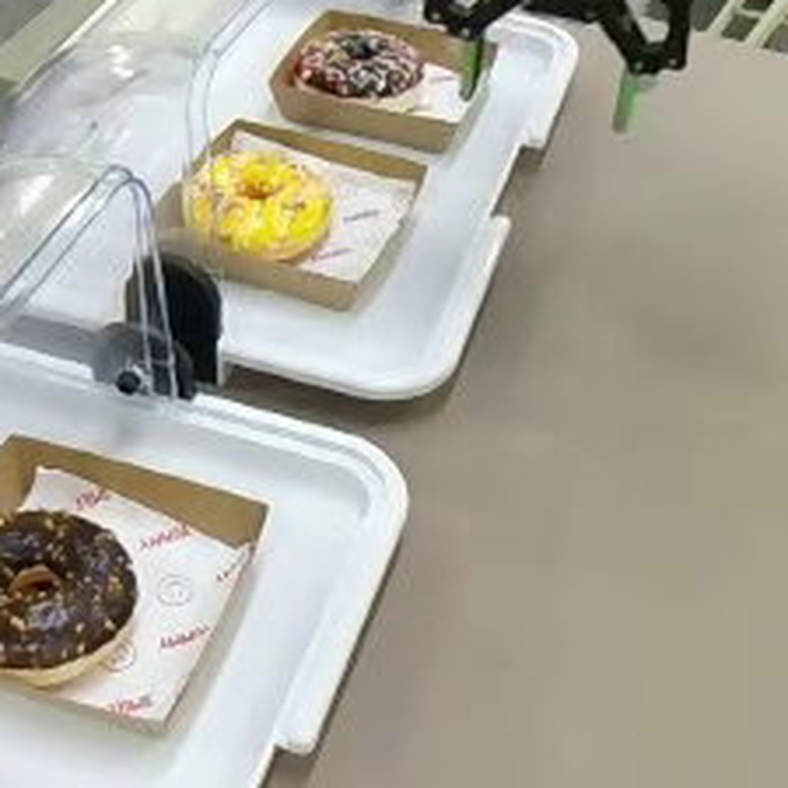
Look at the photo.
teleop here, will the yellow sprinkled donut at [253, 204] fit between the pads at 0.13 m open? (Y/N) Y
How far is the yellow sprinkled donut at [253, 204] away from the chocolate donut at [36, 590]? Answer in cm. About 30.3 cm
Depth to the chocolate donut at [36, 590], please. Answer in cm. About 55.6 cm
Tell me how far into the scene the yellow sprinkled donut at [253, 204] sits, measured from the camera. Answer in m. About 0.757 m
